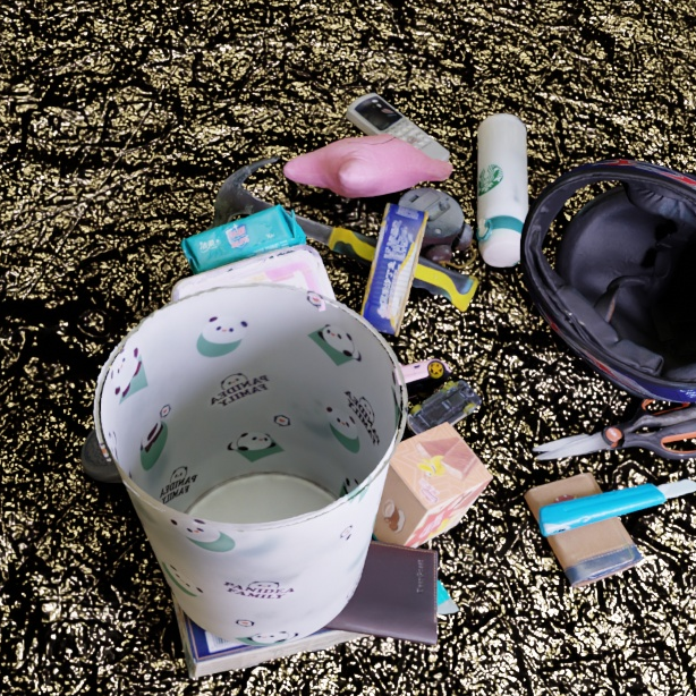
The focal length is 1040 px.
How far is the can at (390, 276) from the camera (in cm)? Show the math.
Edge pixels: (408, 206), (377, 330)
Actual size across the view ≈ 14.5 cm
Size in the image = √((408 − 377)² + (330 − 206)²) = 128 px
Distance from the camera = focal length × actual size ÷ size in the image = 1040 × 14.5 ÷ 128 = 117.8 cm
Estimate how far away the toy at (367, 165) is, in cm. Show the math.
Edge pixels: (291, 180), (448, 162)
Actual size across the view ≈ 19.6 cm
Size in the image = √((448 − 291)² + (180 − 162)²) = 158 px
Distance from the camera = focal length × actual size ÷ size in the image = 1040 × 19.6 ÷ 158 = 129.0 cm
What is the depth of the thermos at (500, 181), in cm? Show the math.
Edge pixels: (502, 113), (502, 268)
Actual size across the view ≈ 20.0 cm
Size in the image = 268 − 113 = 155 px
Distance from the camera = focal length × actual size ÷ size in the image = 1040 × 20.0 ÷ 155 = 134.2 cm
